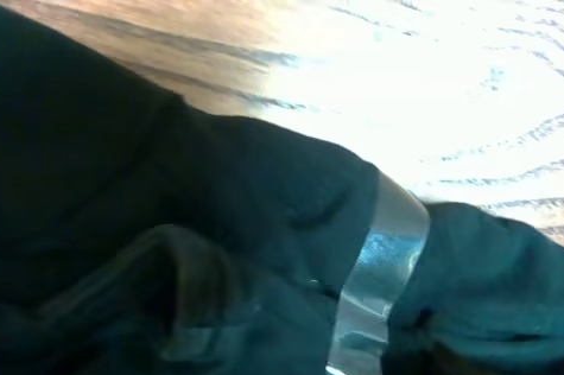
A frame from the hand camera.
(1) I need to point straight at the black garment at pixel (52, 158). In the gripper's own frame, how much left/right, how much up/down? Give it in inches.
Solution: 2.1 inches to the left and 1.7 inches up
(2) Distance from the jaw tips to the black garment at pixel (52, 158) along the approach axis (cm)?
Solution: 1.9 centimeters
